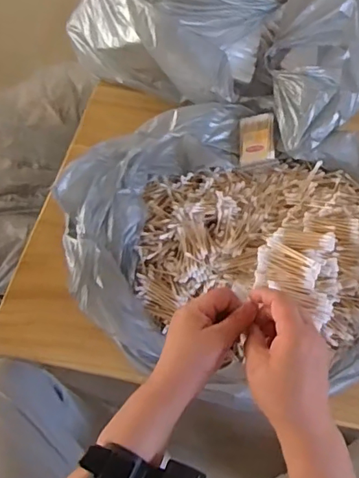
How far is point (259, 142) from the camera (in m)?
0.729
